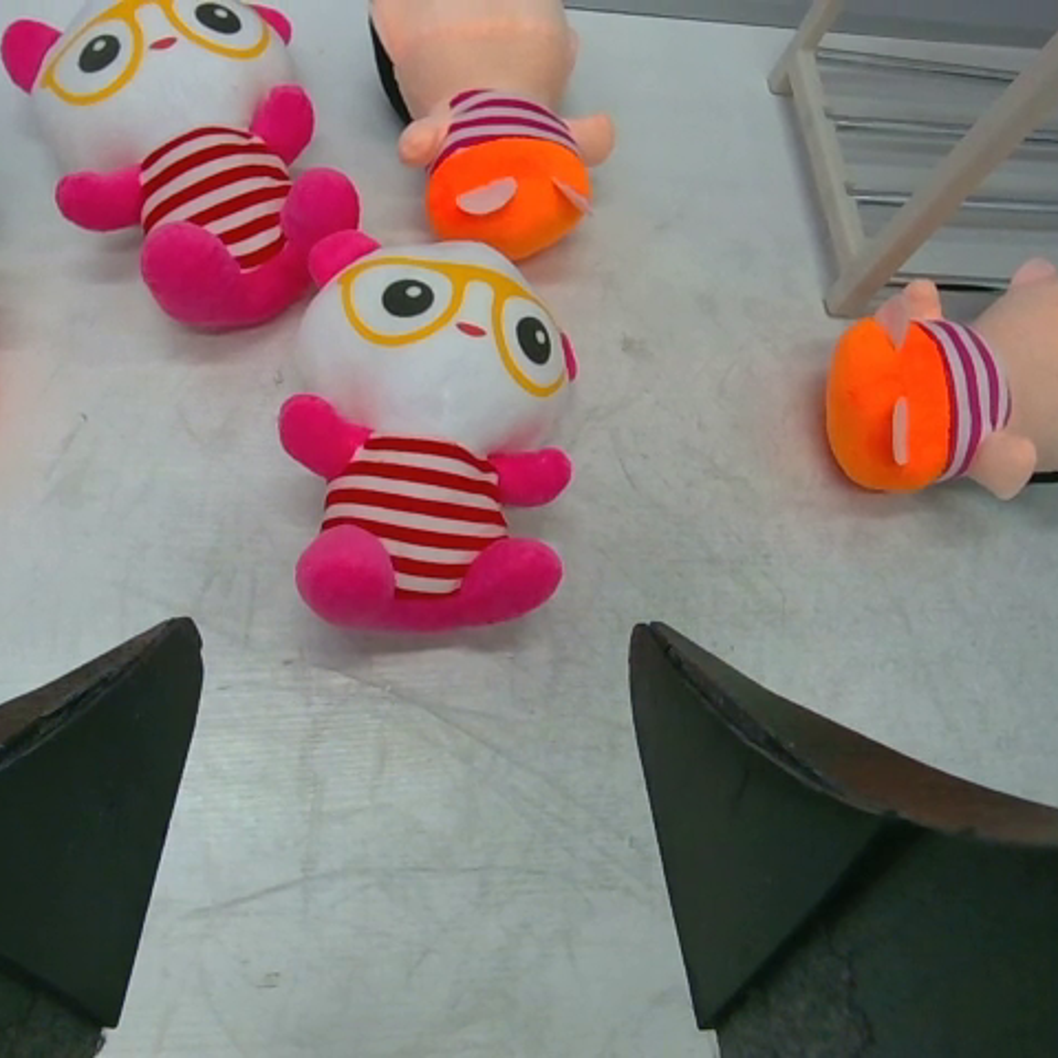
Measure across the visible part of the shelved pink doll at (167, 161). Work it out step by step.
True size ~ 13.3 cm
Edge pixels: (57, 203), (311, 108)
Apparent size = sqrt((311 - 57)**2 + (203 - 108)**2) = 271 px
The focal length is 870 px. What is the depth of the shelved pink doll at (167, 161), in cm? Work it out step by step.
Distance from the camera = focal length * true size / apparent size = 870 * 13.3 / 271 = 42.7 cm
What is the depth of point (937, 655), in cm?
43.6
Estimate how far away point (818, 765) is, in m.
0.08
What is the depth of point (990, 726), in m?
0.43
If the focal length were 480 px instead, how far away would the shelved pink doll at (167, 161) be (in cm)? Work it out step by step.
Distance from the camera = focal length * true size / apparent size = 480 * 13.3 / 271 = 23.6 cm
